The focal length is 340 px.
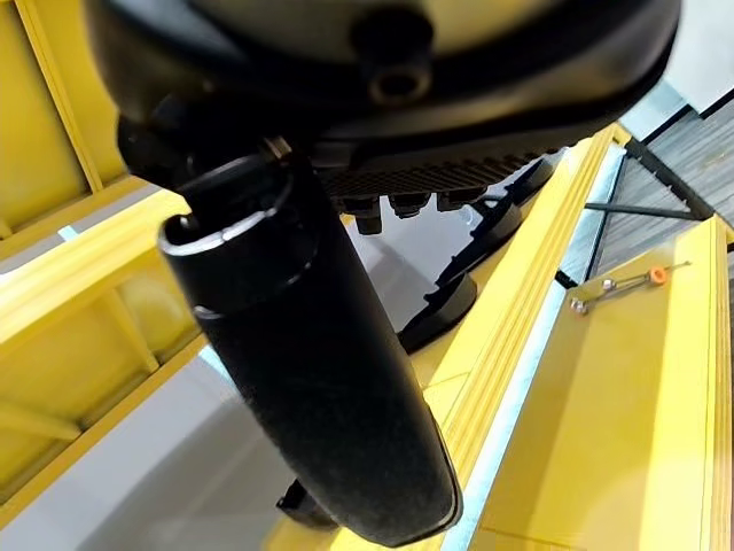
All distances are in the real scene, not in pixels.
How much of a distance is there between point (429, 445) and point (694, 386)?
74.3 centimetres

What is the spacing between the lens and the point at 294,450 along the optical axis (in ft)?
0.22

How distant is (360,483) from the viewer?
7.0cm

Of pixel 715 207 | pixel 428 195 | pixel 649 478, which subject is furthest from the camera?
pixel 715 207

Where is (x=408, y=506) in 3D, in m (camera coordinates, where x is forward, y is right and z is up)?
(0.077, 0.010, -0.051)

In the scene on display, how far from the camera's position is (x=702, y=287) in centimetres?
72.1

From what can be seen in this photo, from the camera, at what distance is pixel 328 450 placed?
66mm

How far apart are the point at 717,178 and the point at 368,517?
186.8cm

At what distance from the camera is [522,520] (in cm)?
63.6

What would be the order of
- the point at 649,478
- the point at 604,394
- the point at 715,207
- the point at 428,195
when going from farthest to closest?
the point at 715,207, the point at 604,394, the point at 649,478, the point at 428,195

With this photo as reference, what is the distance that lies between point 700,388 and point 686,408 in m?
0.04

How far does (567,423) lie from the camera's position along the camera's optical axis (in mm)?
728

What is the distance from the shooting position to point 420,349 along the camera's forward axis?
2.153ft

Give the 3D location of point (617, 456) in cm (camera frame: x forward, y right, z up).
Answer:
(58.5, 43.2, -30.0)

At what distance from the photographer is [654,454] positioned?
0.54 metres

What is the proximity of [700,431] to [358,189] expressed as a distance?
0.71m

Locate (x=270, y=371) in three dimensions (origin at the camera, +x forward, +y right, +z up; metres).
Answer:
(0.061, -0.017, -0.016)

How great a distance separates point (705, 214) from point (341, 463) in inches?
47.28

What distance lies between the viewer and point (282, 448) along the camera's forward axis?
0.07 metres

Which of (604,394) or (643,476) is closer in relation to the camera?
(643,476)

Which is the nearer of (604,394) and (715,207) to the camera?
(604,394)

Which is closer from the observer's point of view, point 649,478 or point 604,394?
point 649,478

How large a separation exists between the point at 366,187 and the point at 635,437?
2.452ft
